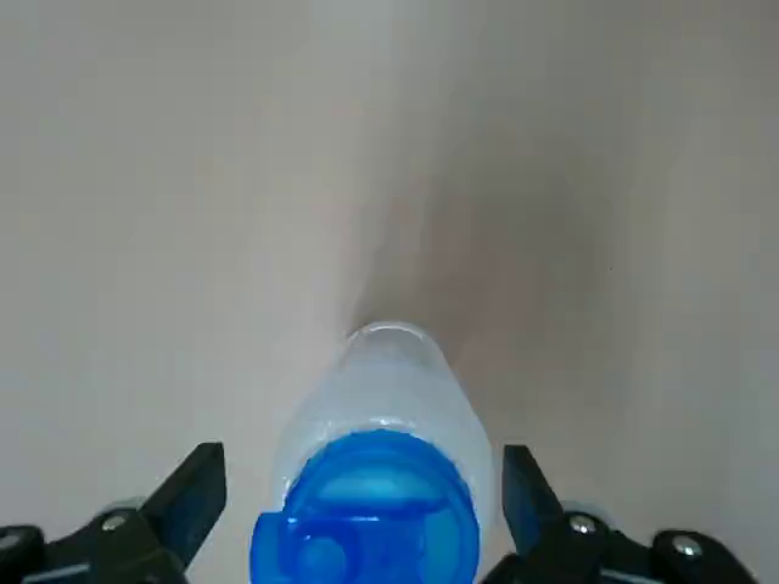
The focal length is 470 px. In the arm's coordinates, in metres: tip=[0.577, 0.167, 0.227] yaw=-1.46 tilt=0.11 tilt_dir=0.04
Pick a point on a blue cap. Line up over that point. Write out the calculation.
Blue cap: pixel (366, 512)
Spot straight below the gripper: (366, 451)
Error right in the picture ≈ 0.002 m
Error up in the picture ≈ -0.010 m
Picture right, in the arm's axes = (cos(yaw), sin(yaw)) = (cos(-1.46), sin(-1.46)) = (0.111, -0.994)
Picture up, in the arm's axes = (-sin(yaw), cos(yaw)) = (0.994, 0.111)
Move = error right · picture right + error up · picture up = 0.002 · (0.111, -0.994) + (-0.010) · (0.994, 0.111) = (-0.010, -0.003) m
New position = tip + move = (0.577, 0.167) + (-0.010, -0.003) = (0.567, 0.164) m
Length of the move = √((-0.010)² + (-0.003)²) = 0.010 m
Lined up before the move (within 0.02 m)? 0.010 < 0.02, so yes
